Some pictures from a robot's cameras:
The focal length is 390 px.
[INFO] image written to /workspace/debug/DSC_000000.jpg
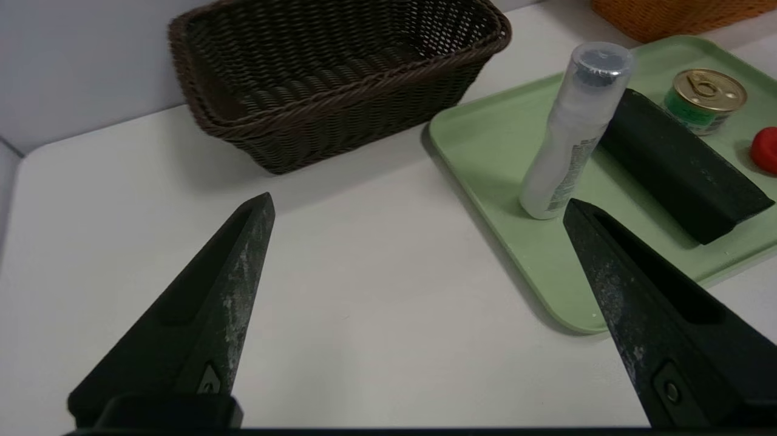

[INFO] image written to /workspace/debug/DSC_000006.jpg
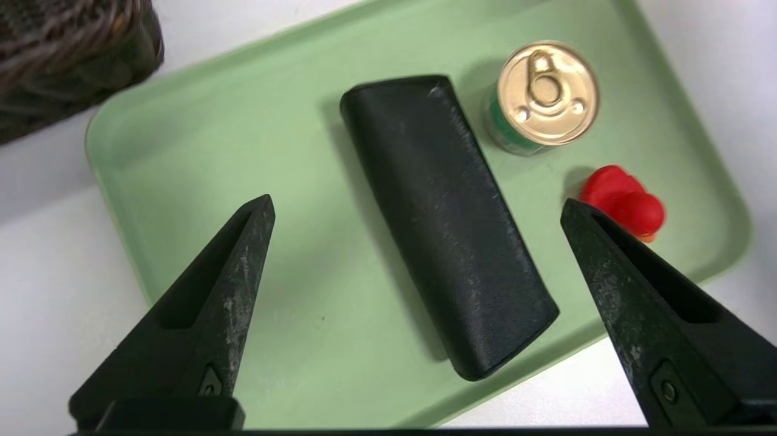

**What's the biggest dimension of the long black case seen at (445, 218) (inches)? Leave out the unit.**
6.8

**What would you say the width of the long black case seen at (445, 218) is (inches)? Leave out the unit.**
2.7

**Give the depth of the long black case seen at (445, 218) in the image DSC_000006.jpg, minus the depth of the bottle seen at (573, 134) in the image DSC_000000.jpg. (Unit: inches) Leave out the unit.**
-1.8

